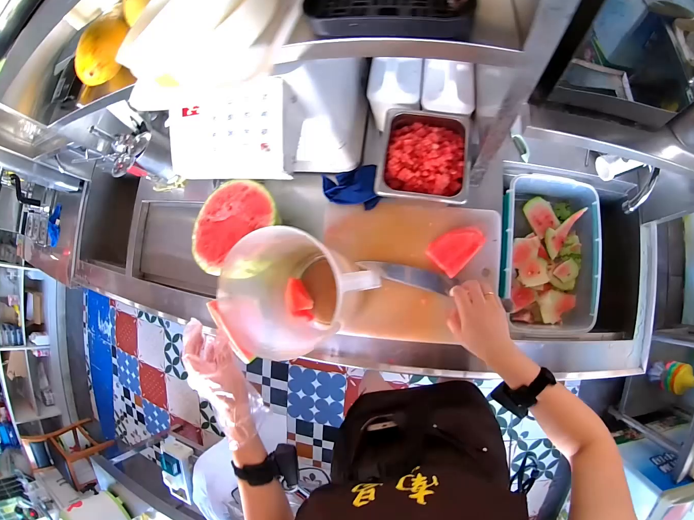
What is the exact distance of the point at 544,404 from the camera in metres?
0.337

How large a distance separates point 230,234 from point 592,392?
177.8 centimetres

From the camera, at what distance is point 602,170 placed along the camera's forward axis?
51.5 cm

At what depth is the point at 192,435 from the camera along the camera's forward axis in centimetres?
182.4

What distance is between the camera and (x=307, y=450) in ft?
5.023

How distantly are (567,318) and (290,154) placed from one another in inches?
30.55

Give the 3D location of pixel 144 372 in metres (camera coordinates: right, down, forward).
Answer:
(-1.596, 0.880, 1.954)

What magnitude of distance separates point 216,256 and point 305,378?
44.97 inches

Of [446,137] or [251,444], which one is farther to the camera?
[446,137]

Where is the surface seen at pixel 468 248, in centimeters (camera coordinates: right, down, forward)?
(24.5, -2.3, 60.3)

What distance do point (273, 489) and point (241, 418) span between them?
4.76 inches

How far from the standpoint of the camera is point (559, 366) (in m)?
2.068

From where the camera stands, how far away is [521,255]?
70.9 cm

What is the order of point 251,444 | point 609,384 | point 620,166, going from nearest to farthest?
1. point 251,444
2. point 620,166
3. point 609,384

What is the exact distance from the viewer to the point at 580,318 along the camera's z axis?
61.7 cm

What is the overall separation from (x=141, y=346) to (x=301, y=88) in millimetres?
2301

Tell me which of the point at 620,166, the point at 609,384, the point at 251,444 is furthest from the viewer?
the point at 609,384

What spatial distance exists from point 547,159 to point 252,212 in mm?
667

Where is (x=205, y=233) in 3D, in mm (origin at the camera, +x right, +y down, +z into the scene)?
(-307, -53, 625)

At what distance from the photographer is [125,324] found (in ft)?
6.449

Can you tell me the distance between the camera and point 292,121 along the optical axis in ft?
1.231
